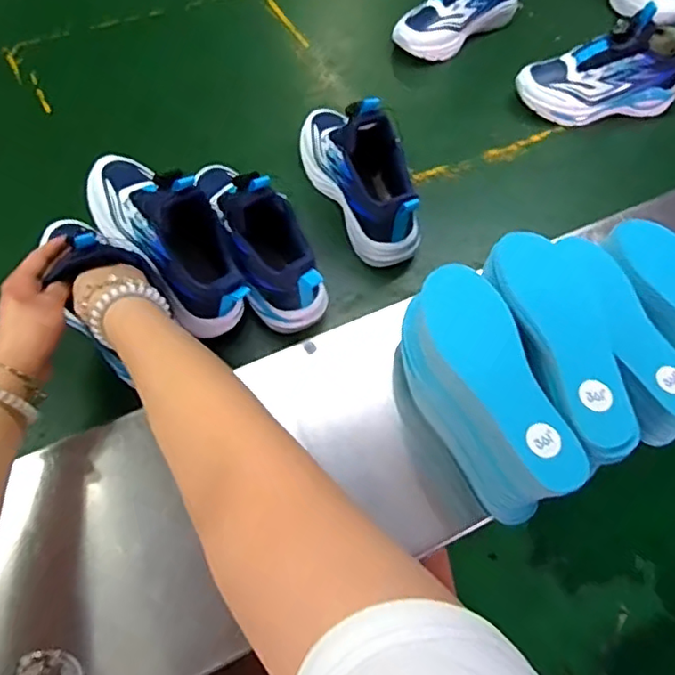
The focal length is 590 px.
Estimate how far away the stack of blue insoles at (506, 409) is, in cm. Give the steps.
Edges: (435, 269), (555, 497)
Physical size across the view ≈ 22.9 cm
Size in pixels = sqrt((555 - 435)^2 + (497 - 269)^2) = 258 px
Distance from the camera = focal length * physical size / size in pixels = 590 * 22.9 / 258 = 52.4 cm
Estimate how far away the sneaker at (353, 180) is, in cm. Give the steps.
Edges: (330, 108), (383, 268)
Physical size across the view ≈ 19.4 cm
Size in pixels = sqrt((383 - 330)^2 + (268 - 108)^2) = 169 px
Distance from the camera = focal length * physical size / size in pixels = 590 * 19.4 / 169 = 67.7 cm
